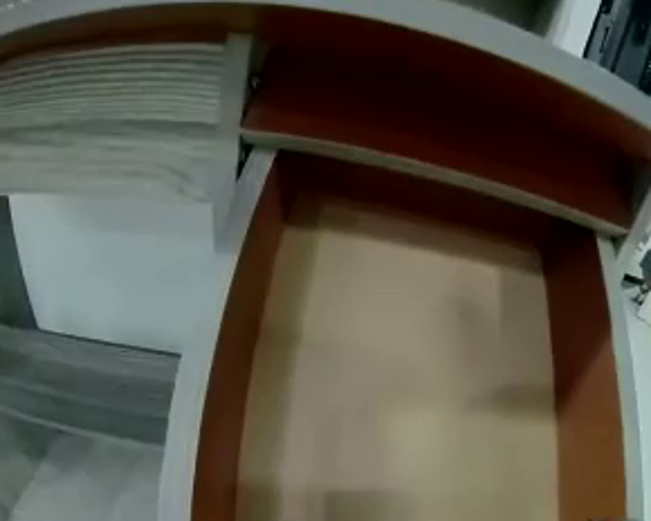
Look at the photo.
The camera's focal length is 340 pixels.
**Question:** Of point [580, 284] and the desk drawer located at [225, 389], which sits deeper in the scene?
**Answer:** point [580, 284]

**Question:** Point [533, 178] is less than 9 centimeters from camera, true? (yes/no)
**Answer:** no

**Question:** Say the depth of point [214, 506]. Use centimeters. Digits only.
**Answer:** 12

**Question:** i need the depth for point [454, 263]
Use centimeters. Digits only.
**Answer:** 21

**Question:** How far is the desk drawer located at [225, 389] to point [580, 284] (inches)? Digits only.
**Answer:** 8

